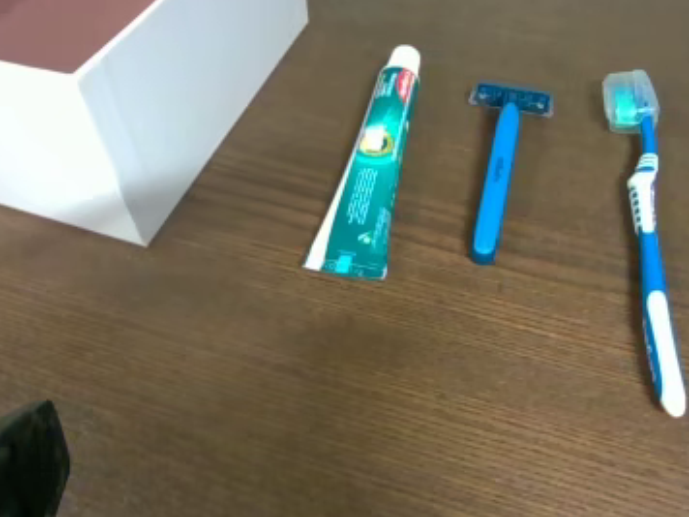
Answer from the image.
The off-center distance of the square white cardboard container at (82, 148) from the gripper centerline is 4.2 inches to the left.
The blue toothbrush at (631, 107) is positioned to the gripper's right.
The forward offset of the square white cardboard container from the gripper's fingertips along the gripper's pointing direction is 5.9 inches.
